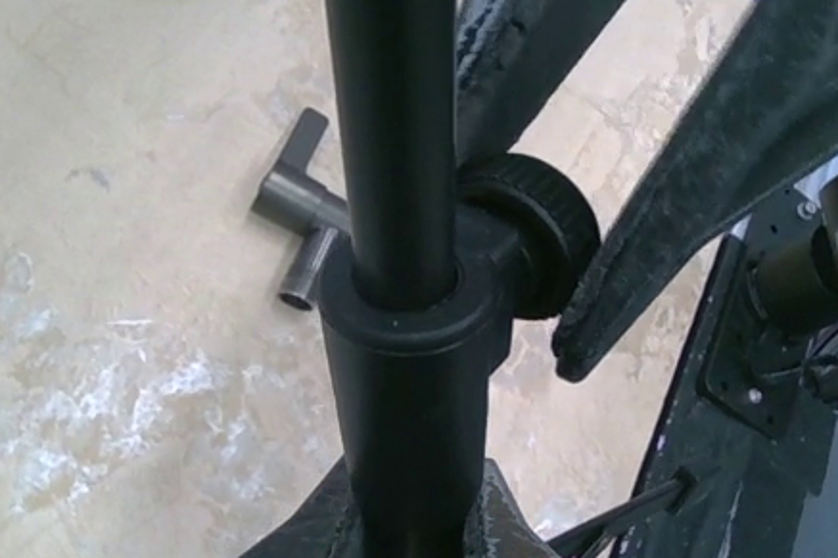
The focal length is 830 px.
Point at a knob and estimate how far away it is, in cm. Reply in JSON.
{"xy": [537, 232], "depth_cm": 9.9}
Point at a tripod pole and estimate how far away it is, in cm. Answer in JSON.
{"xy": [392, 60], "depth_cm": 6.6}
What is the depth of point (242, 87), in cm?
44.6
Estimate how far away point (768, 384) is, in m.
0.540
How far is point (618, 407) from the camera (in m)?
0.494
